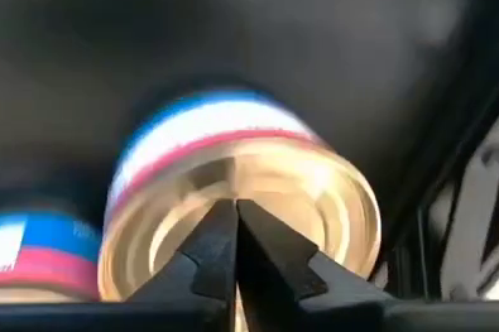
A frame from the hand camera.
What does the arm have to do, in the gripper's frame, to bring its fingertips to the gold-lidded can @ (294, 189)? 1.7 cm right; 0.3 cm up; 1.0 cm forward
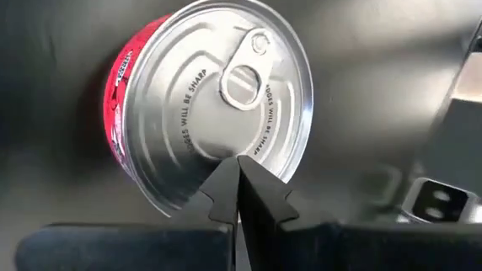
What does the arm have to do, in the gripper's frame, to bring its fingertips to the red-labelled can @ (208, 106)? 1.2 cm left; 2.6 cm up; 0.2 cm forward
